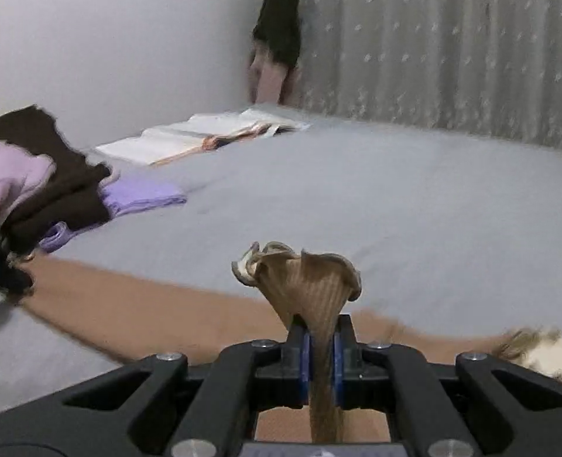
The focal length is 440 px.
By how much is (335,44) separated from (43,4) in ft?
5.592

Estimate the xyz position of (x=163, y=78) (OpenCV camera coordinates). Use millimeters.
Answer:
(-617, -765, 2103)

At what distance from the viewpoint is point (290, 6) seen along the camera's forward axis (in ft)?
7.741

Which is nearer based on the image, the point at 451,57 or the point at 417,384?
the point at 417,384

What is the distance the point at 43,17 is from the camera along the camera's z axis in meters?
1.475

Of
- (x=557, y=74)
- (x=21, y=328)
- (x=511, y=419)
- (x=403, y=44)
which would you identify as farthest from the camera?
(x=403, y=44)

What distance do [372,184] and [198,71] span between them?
5.900 feet

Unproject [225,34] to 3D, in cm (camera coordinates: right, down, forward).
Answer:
(-34.3, -112.6, 236.4)

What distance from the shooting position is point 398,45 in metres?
2.273

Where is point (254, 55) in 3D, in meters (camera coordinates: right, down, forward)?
(-0.179, -1.070, 2.575)

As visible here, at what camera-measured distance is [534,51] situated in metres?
1.849

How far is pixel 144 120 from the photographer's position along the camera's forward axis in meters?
2.083

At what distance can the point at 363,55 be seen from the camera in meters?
2.414

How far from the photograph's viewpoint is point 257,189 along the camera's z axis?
2.536 feet

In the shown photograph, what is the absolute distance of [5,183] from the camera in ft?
1.494

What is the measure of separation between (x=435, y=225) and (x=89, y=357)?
0.479 meters

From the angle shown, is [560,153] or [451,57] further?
[451,57]

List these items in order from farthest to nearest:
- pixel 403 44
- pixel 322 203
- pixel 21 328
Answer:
pixel 403 44 → pixel 322 203 → pixel 21 328

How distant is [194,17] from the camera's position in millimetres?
2144

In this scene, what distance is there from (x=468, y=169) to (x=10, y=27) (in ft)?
5.657

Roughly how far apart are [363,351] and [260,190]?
681 millimetres

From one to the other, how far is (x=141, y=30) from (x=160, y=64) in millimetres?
215

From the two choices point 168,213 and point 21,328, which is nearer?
point 21,328
